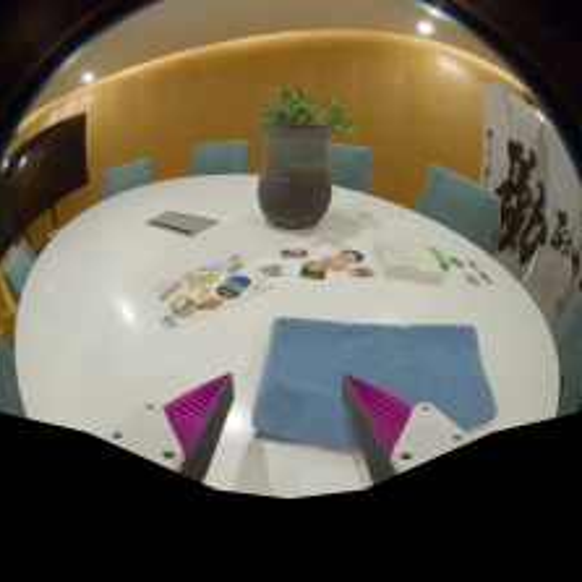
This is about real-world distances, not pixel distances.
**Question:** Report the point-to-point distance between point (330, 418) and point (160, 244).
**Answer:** 59.3 centimetres.

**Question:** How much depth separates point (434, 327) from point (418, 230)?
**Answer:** 36.2 centimetres.

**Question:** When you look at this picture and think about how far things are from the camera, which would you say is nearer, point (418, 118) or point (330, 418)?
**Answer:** Point (330, 418).

